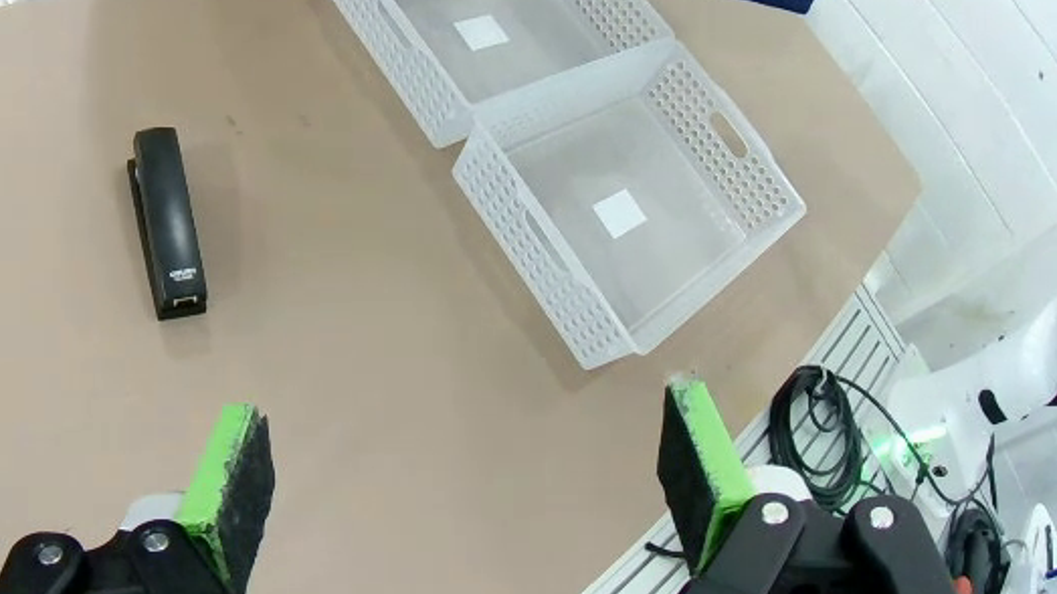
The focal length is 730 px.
[request] How long is the small black stapler, as best you can tell?
[A] 11.8 cm [B] 19.9 cm
[reply] A
